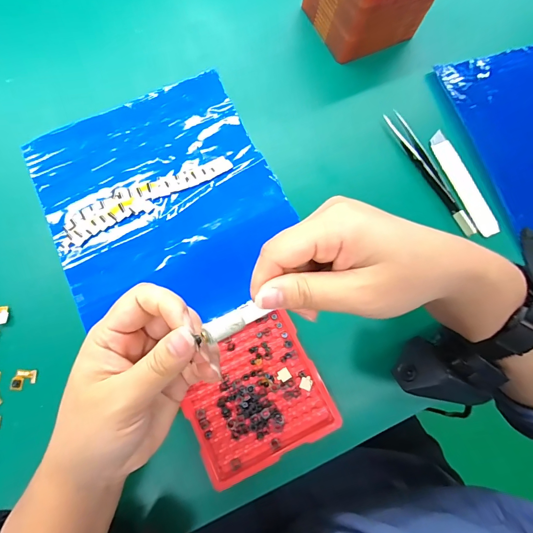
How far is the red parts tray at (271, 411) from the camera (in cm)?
25.7
